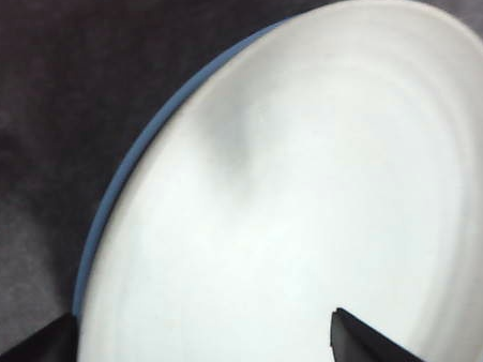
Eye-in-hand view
### Does the white plate at [344, 169] appear on the left or right relative to the tool tip?
Right.

### How far past the fingertips, in the pointing direction, is the white plate at [344, 169]? A rough figure will do.
3 inches.

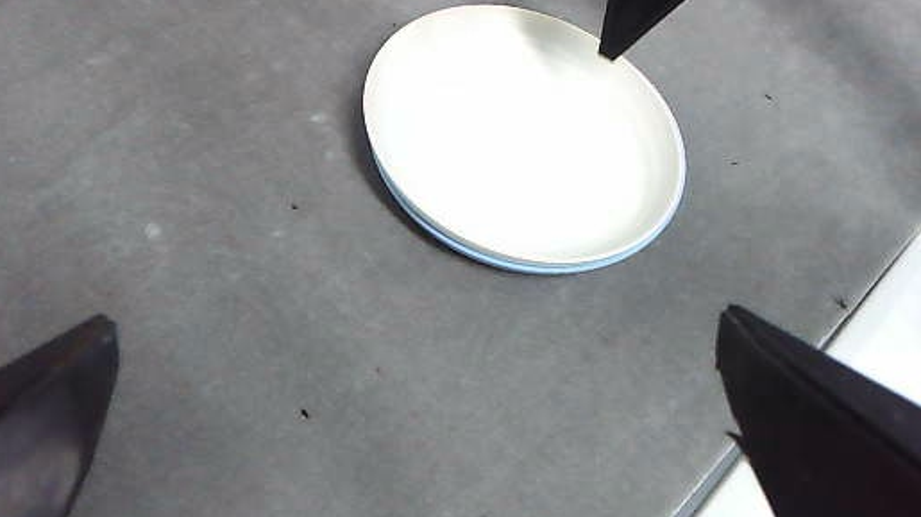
### Does the white plate at [533, 151] appear on the left or right relative to the tool tip?
Right.

### How far past the fingertips, in the pointing direction, is the white plate at [533, 151]? A rough figure will do.
15 inches.

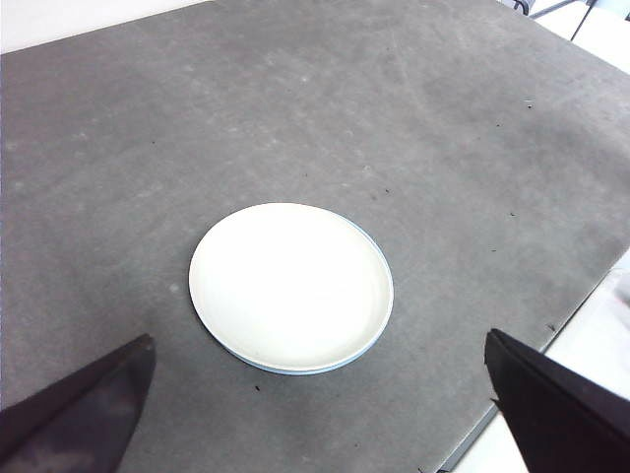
### Does the white plate at [291, 288] appear on the left or right relative to the tool tip?
Left.

### How far past the fingertips, in the pointing direction, is the white plate at [291, 288]? A rough figure will do.
13 inches.

